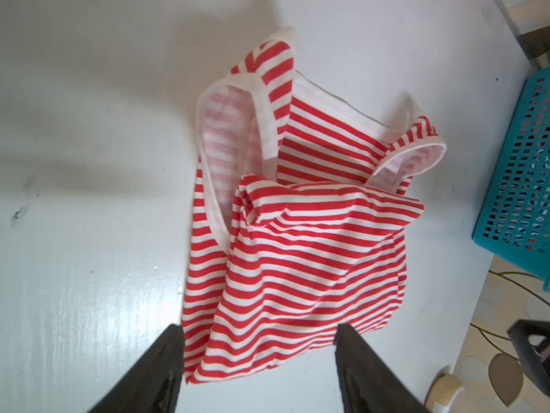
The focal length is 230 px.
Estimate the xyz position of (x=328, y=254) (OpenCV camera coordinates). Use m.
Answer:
(0.042, 0.036, 0.188)

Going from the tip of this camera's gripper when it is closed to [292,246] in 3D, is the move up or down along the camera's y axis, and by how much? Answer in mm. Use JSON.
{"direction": "up", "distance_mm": 22}

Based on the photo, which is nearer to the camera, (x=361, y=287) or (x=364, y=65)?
(x=364, y=65)

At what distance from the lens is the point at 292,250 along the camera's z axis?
0.18 metres

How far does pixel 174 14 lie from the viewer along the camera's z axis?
11.9 cm

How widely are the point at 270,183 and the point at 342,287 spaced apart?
0.13 meters

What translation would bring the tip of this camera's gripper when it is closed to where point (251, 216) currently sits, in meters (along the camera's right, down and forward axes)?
(-0.008, -0.045, 0.051)

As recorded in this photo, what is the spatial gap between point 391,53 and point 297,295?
0.22 metres

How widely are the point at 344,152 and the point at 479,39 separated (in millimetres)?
256

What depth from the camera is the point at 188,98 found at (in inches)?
5.20

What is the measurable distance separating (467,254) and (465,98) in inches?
11.20

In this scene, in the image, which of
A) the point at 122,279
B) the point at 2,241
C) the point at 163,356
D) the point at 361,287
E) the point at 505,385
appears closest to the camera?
the point at 163,356

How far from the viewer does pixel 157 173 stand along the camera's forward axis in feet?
0.43

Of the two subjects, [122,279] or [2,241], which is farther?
[122,279]

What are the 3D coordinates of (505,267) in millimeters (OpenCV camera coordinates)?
(557, 137, 597)

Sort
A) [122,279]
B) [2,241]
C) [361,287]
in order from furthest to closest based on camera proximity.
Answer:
[361,287] → [122,279] → [2,241]

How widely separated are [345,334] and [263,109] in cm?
11.0

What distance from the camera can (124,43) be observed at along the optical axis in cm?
11.0

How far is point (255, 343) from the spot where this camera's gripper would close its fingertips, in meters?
0.10

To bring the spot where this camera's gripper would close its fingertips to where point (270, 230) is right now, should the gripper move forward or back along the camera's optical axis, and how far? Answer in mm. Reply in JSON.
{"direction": "forward", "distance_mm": 68}

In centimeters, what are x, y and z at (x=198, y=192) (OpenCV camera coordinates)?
(-5.1, -0.9, 14.7)

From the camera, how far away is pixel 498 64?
13.54 inches

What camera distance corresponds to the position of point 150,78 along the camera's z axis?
11.9 centimetres

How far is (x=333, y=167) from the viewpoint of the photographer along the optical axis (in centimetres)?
20.7

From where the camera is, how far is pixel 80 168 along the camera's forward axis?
0.11 meters

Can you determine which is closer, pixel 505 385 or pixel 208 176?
pixel 208 176

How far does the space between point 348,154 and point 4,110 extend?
8.66 inches
